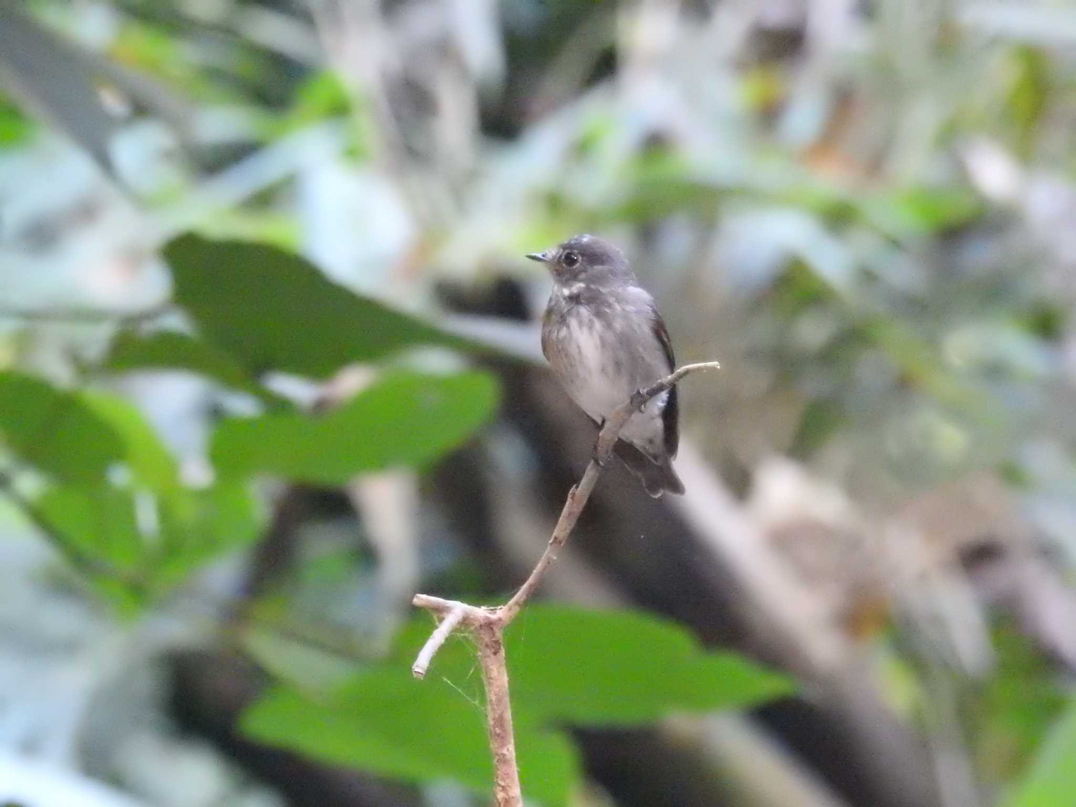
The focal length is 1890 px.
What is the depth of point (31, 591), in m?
1.215
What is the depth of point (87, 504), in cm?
95.3
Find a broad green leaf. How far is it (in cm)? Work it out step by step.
Pixel: (606, 668)
Edges: (399, 645), (790, 687)
Apparent size = √((790 − 399)² + (687 − 645)²) = 393 px
Actual size ≈ 18.9 cm
Distance from the camera = focal length × actual size / apparent size = 1890 × 18.9 / 393 = 90.9 cm
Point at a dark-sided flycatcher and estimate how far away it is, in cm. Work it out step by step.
Pixel: (611, 352)
Edges: (568, 240), (671, 492)
Apparent size = √((671 − 568)² + (492 − 240)²) = 272 px
Actual size ≈ 10.7 cm
Distance from the camera = focal length × actual size / apparent size = 1890 × 10.7 / 272 = 74.3 cm
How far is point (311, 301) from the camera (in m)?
0.845
